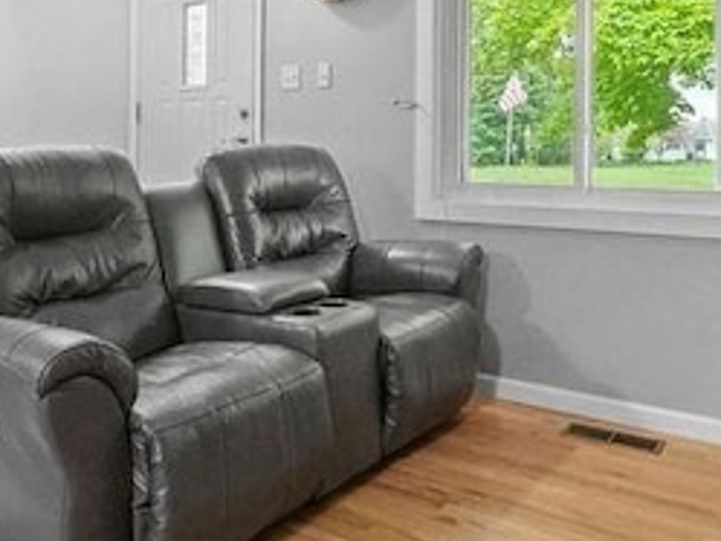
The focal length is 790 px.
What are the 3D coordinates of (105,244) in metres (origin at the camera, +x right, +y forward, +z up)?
(-0.74, 2.27, 0.09)

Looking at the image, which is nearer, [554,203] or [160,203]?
[160,203]

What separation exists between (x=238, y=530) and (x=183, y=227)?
1.04m

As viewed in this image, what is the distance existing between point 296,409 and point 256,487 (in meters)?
0.21

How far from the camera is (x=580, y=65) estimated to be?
9.92 ft

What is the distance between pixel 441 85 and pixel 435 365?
127 centimetres

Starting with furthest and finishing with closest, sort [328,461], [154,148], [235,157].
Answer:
[154,148]
[235,157]
[328,461]

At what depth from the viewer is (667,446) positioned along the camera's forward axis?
281cm

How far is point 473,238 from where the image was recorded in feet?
10.7

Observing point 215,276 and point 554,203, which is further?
point 554,203

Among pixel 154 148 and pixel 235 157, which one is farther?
pixel 154 148

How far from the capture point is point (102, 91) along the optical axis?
426 centimetres

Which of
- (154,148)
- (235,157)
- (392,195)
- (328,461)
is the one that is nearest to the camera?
(328,461)

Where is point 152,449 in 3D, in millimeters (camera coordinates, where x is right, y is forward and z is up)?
(-433, 1695, -355)

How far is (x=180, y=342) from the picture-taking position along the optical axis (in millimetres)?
2414

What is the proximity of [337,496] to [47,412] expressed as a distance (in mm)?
1030

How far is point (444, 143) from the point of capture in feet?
10.9

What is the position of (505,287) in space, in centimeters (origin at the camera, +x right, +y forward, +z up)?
(57, 321, -5)

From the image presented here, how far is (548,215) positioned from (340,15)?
1319 millimetres

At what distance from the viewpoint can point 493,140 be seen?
10.7 feet

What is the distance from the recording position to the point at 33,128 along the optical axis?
4.00 meters

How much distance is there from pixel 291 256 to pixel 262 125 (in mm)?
1181

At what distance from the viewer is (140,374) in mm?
1987
